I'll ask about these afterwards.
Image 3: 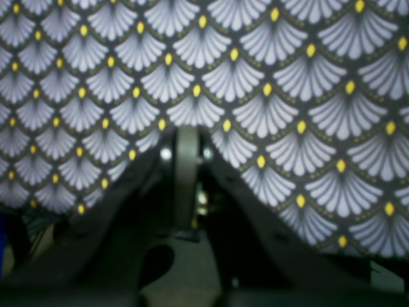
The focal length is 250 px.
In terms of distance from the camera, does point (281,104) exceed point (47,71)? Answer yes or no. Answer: no
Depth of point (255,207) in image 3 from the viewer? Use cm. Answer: 7.5
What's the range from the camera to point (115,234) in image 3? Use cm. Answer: 6.6
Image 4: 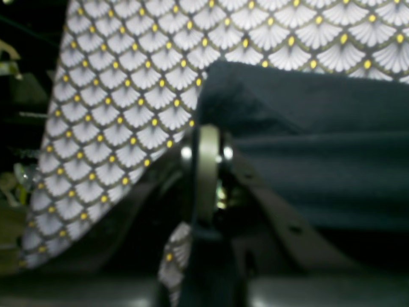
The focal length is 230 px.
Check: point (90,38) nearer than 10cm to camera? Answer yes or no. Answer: no
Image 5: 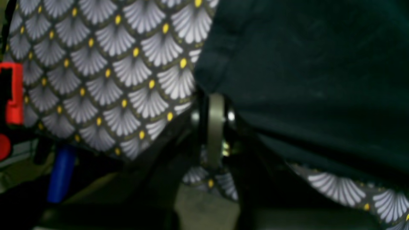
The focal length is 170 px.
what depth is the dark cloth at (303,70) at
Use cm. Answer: 11.0
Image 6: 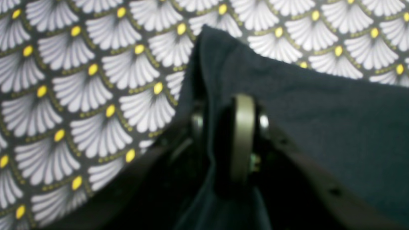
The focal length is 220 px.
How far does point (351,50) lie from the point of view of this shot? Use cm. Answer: 12.9
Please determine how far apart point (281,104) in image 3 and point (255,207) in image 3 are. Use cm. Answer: 8.1
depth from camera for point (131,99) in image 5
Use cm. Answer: 12.9
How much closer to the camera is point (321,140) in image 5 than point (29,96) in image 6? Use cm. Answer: 2.2
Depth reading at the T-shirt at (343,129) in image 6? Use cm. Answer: 11.7
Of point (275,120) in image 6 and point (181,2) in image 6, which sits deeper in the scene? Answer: point (181,2) in image 6
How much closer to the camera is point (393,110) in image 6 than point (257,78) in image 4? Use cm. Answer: 7.5
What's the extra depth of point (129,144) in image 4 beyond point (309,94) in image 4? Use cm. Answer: 4.7
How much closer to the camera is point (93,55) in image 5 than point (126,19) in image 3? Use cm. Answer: 2.1
